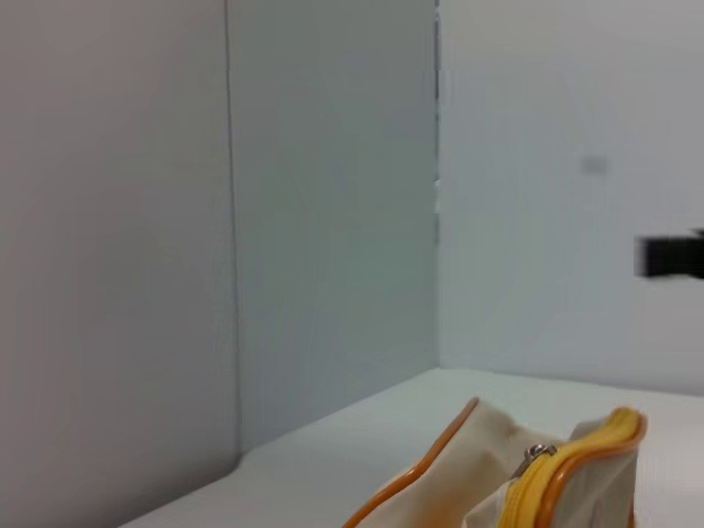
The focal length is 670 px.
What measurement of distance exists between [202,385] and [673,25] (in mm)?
673

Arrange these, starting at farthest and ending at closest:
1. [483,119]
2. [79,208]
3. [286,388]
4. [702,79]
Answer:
[483,119] > [702,79] > [286,388] > [79,208]

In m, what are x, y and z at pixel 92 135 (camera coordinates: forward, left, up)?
(0.482, 0.180, 0.094)

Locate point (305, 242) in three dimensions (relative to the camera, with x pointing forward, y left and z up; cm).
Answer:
(70.0, 4.1, 2.6)

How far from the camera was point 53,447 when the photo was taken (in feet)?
1.51

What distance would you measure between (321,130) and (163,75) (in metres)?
0.22

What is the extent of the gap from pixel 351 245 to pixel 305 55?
21.7cm

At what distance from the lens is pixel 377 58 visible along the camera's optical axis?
0.82 metres

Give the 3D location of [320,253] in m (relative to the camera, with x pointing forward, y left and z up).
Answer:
(0.727, 0.026, 0.015)

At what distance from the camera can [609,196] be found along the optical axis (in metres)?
0.85

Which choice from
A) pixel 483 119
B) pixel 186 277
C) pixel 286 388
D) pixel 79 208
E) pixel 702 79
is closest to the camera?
pixel 79 208

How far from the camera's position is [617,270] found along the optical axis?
85.0 centimetres

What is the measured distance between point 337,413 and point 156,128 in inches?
15.00

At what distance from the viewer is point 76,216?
472mm

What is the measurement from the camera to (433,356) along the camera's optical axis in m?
0.97

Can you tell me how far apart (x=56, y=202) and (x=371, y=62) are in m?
0.46

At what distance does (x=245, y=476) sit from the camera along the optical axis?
582 millimetres

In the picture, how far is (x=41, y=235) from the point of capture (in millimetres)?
449

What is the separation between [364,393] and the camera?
80.9cm

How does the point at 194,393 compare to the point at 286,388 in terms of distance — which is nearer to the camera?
the point at 194,393

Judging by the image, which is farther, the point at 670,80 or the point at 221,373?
the point at 670,80

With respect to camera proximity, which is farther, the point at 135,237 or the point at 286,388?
the point at 286,388

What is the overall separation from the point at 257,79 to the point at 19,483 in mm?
393
